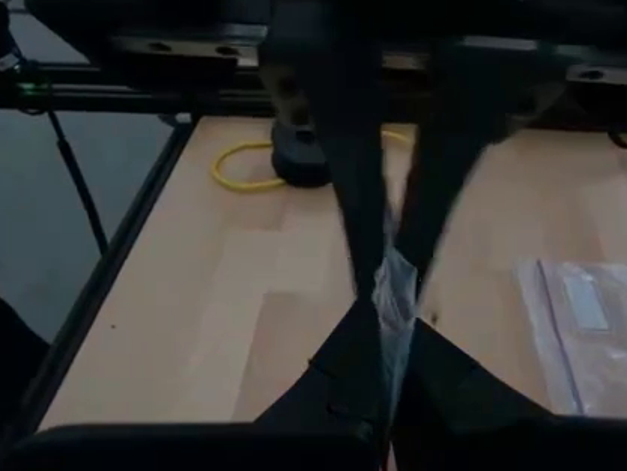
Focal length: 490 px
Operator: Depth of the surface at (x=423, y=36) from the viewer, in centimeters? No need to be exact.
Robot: 12 centimetres.
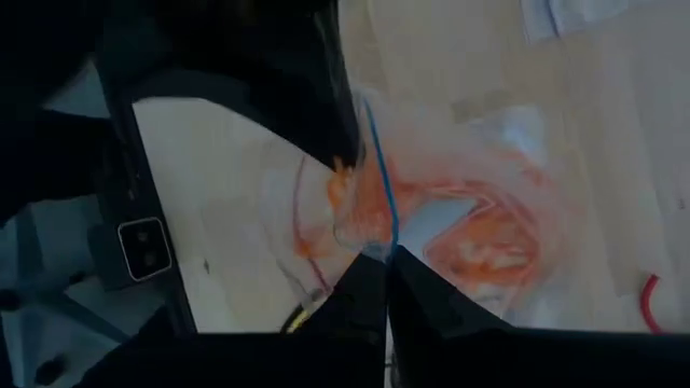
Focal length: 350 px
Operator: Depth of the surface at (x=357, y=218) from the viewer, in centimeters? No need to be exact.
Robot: 28 centimetres.
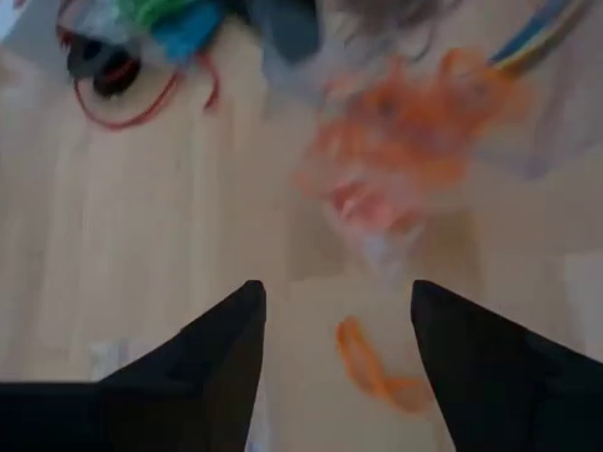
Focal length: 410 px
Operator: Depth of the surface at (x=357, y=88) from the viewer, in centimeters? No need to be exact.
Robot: 32 centimetres.
